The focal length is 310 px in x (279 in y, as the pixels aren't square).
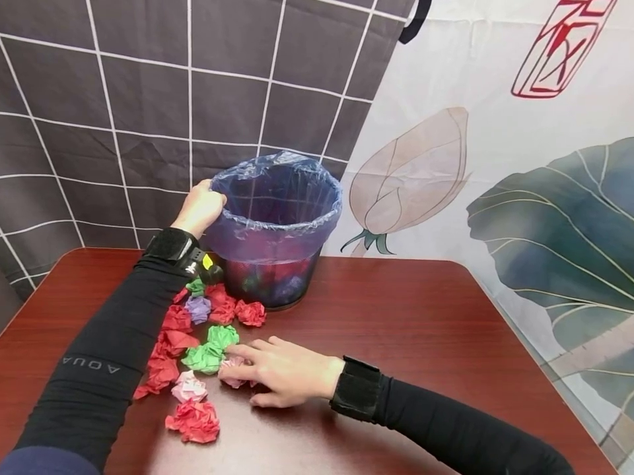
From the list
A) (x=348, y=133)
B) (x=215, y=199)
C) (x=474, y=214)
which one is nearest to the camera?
(x=215, y=199)

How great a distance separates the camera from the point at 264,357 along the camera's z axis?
45.4 cm

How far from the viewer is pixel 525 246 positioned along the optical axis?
0.724 m

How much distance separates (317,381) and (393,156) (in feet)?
1.531

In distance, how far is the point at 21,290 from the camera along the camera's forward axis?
2.035 ft

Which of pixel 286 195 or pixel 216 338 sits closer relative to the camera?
pixel 216 338

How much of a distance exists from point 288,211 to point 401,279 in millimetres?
331

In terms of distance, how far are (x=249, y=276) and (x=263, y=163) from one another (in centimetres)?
24.2

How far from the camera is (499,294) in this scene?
0.795 metres

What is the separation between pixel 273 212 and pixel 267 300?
21.6 centimetres

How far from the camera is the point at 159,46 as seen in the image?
419 millimetres

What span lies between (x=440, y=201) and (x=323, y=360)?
474mm

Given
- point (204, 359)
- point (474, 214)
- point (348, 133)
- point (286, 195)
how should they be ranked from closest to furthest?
point (204, 359) → point (348, 133) → point (286, 195) → point (474, 214)

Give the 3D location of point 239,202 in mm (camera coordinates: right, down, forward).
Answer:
(-157, -79, 615)

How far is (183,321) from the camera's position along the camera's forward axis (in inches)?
21.21

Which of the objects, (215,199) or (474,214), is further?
(474,214)

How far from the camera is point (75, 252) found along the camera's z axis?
64.7 cm

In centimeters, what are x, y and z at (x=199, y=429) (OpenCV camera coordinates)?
(-16.3, 29.6, 41.6)

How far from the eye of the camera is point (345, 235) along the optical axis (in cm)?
77.0

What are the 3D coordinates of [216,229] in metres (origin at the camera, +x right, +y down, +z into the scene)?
(-0.162, -0.014, 0.489)

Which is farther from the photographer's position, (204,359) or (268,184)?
(268,184)

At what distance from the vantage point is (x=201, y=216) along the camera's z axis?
42.8 centimetres

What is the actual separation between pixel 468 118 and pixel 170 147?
53.6 centimetres
